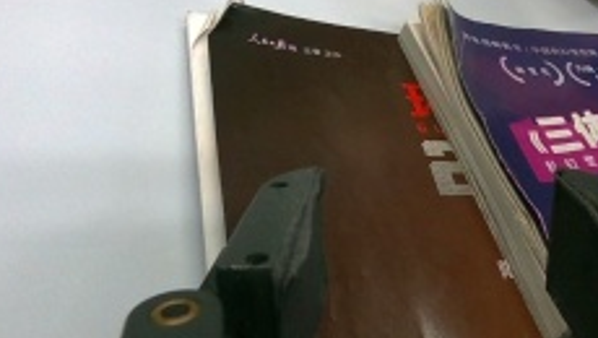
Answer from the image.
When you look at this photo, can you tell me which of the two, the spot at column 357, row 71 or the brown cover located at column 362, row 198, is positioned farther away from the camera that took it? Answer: spot at column 357, row 71
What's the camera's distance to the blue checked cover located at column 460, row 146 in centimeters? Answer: Not in frame.
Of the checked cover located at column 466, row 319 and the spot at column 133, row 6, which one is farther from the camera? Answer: Not visible.
